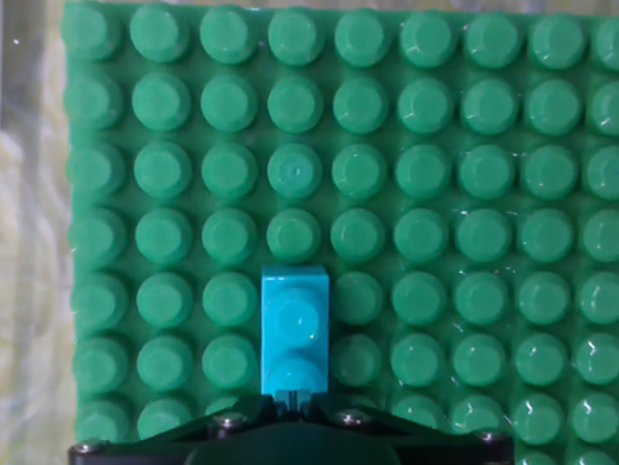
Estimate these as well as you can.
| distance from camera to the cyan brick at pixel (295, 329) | 27.7 cm. |
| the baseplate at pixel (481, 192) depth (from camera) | 31.1 cm. |
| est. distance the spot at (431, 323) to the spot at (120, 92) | 19.1 cm. |
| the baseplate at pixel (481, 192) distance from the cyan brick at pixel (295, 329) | 11.5 cm. |
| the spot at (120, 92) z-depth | 29.6 cm. |
